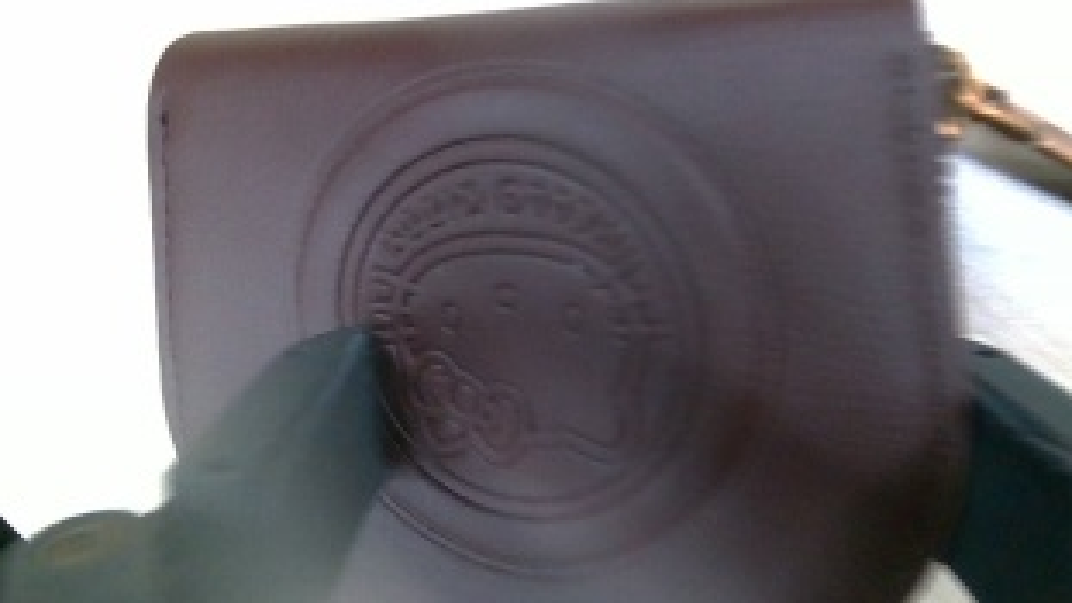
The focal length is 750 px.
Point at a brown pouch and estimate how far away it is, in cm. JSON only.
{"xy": [604, 194], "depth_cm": 8.6}
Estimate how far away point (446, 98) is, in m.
0.088
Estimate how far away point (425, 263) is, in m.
0.093
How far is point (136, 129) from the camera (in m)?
0.133
